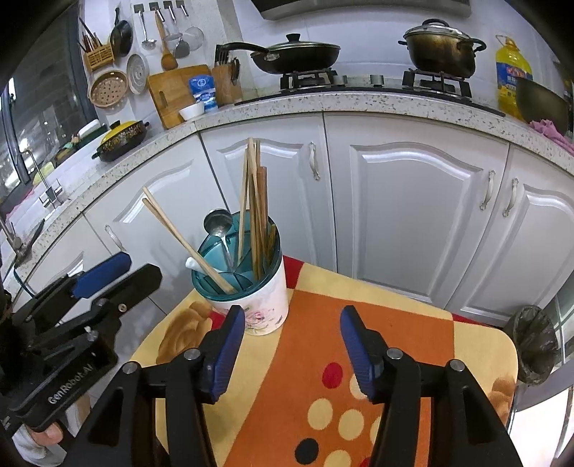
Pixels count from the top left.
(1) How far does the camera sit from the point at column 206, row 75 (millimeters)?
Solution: 687
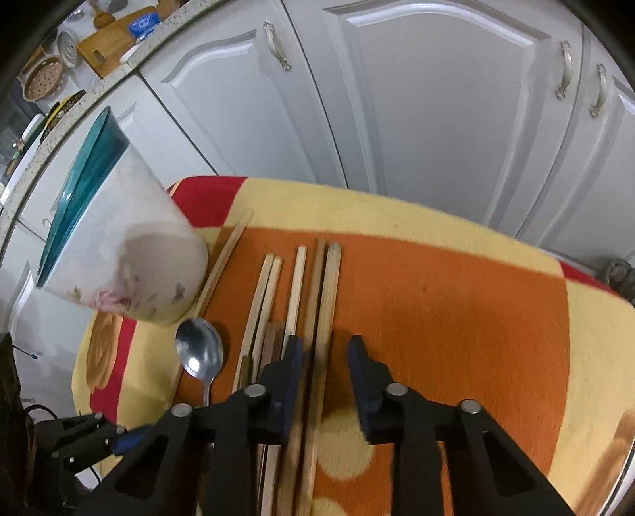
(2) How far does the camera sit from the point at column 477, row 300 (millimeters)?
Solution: 114
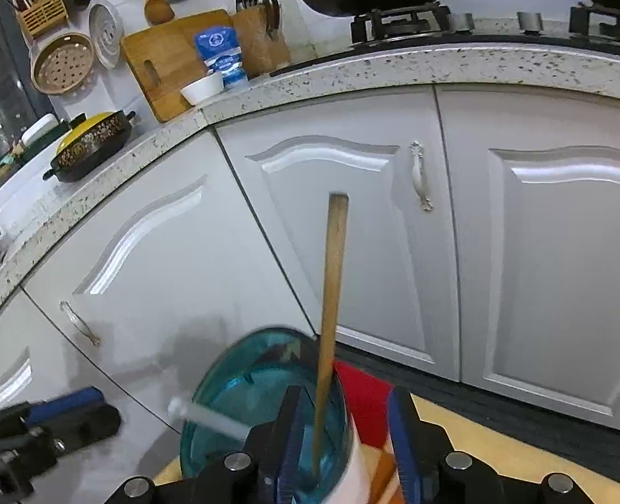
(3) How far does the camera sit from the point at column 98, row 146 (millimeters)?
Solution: 711
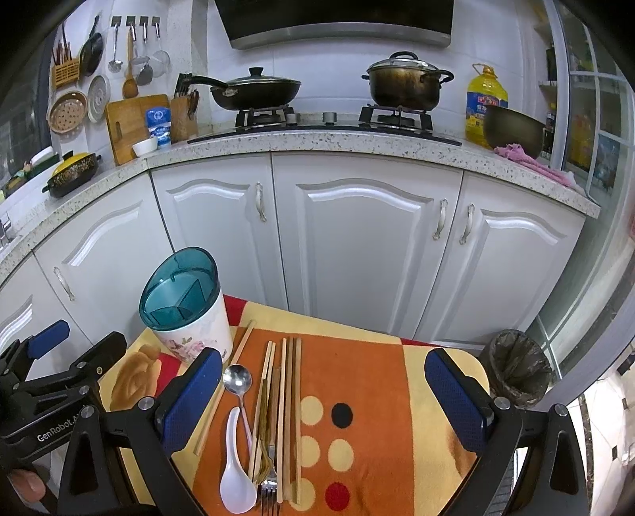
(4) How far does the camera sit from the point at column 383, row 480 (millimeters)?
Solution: 199
